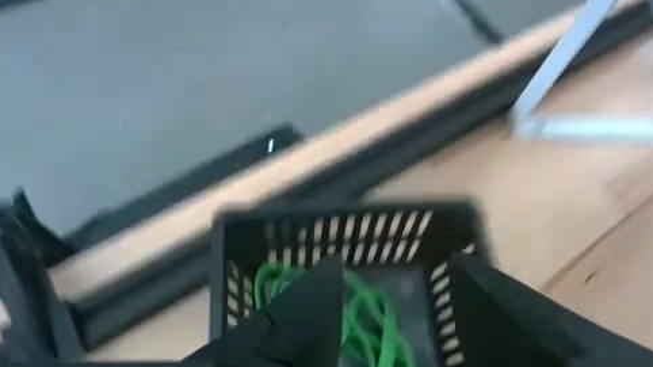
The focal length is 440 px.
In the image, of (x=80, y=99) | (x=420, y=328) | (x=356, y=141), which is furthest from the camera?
(x=80, y=99)

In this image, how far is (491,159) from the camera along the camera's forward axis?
26.2cm

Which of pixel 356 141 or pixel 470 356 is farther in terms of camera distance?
pixel 356 141

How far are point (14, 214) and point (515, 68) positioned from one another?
28.2cm

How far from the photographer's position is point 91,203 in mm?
1116

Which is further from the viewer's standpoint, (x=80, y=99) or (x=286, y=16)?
(x=286, y=16)

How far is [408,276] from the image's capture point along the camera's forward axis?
22.1cm

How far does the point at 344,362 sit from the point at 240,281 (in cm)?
6.2

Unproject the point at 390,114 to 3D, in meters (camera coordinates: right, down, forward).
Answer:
(0.039, -0.042, 0.265)

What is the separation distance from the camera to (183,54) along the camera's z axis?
4.470 ft

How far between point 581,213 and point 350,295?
148 mm

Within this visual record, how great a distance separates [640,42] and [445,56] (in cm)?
117.2

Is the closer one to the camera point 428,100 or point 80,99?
point 428,100

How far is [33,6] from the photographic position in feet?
4.621

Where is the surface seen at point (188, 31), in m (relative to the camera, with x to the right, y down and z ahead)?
(-0.424, -0.472, 1.408)

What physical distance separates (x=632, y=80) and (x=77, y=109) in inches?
51.43

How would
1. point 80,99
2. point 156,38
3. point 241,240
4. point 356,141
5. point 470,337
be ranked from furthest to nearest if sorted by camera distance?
point 156,38
point 80,99
point 356,141
point 241,240
point 470,337

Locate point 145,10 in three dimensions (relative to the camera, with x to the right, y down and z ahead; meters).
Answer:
(-0.567, -0.546, 1.436)

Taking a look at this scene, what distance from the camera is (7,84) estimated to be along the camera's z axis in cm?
127.0

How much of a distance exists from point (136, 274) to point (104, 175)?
3.506 feet

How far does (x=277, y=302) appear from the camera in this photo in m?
0.077

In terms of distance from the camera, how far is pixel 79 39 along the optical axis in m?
1.358

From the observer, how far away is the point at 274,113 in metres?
1.284
